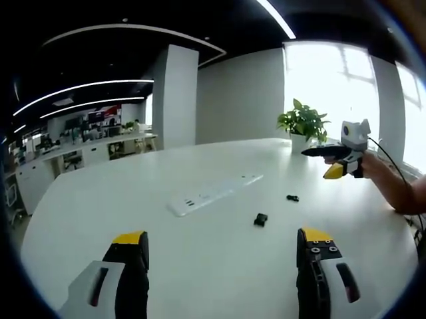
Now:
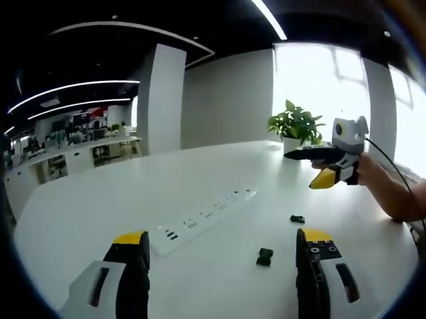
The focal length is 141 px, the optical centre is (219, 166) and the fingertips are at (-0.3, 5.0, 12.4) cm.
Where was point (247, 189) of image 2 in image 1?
[253, 175]
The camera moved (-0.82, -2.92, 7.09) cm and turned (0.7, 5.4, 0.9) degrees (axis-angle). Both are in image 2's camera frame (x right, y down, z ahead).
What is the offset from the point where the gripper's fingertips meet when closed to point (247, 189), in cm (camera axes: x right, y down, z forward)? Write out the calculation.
Match in image 1: (253, 175)
Lens distortion: small
Corrected for the turn = (253, 175) rotated by (-0.7, -5.4, -0.9) degrees = (239, 176)
Disparity in y = 176 − 189 = -13 px
Pixels from centre = 176 − 166 = 10 px
Depth = (focal length × move down − pixels from centre × move ahead) ÷ disparity = (141 × (-2.92) − 10 × 7.09) ÷ (-13) = (-411.72 − 70.9) ÷ (-13) = -482.62 ÷ (-13) = 37.1 cm
Right of the camera ≈ 7.7 cm
Down from the camera ≈ 6.1 cm
From the fingertips = (right, down, depth) − fingertips = (7.7, 6.1, 37.1) − (-0.3, 5.0, 12.4) = (8.0, 1.1, 24.7) cm
Would closing now pinch that exact spot? no
